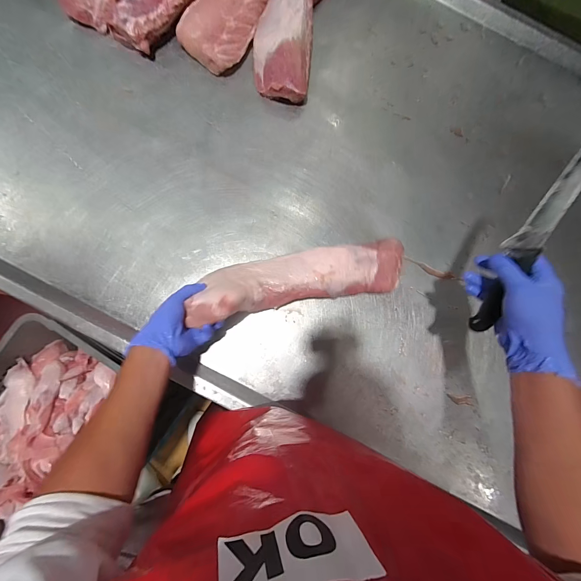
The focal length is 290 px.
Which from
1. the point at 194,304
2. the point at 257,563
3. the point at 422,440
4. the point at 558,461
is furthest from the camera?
the point at 422,440

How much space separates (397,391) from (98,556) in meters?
0.54

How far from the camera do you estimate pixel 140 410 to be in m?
0.39

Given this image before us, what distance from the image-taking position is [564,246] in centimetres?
76.3

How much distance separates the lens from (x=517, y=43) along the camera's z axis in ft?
2.51

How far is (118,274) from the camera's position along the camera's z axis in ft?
2.00

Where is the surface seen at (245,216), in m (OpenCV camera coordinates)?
(-0.099, -0.164, 0.652)

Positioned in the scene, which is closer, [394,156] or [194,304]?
[194,304]

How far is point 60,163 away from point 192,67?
36.9 centimetres

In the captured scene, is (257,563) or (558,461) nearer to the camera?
(257,563)

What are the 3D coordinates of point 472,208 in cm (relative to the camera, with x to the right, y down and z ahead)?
(42.9, -19.3, 69.1)

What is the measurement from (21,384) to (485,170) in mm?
1236

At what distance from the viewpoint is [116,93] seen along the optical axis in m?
0.66

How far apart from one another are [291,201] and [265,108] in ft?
0.75

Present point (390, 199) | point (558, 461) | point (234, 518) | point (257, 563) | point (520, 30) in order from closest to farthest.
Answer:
point (257, 563)
point (234, 518)
point (558, 461)
point (390, 199)
point (520, 30)

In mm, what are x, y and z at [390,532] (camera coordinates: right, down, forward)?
(70, 168, 204)

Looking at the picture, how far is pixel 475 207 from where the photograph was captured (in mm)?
693

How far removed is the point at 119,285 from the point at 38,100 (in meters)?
0.45

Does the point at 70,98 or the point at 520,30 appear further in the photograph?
the point at 520,30

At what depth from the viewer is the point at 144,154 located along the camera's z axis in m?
0.65

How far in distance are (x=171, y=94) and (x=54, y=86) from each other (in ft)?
0.83

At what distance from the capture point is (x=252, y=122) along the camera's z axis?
671 mm

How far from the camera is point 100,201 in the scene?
0.63 metres
